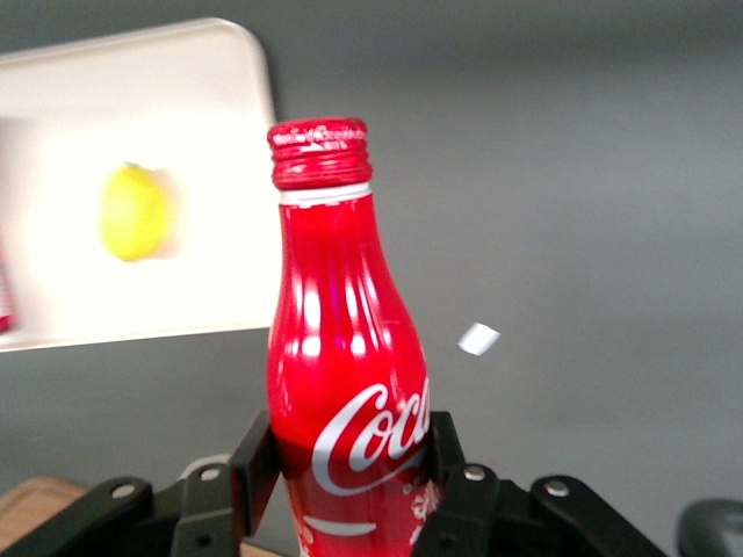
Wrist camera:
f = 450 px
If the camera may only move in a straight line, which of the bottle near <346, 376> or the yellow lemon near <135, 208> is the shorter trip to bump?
the bottle
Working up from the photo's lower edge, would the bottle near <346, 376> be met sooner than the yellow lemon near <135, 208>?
yes
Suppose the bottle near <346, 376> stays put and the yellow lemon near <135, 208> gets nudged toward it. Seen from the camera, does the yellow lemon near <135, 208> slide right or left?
right
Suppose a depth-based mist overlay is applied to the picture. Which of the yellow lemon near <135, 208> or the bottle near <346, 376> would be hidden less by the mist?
the bottle
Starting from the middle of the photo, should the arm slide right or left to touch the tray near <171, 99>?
left
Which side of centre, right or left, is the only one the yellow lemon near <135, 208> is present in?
left
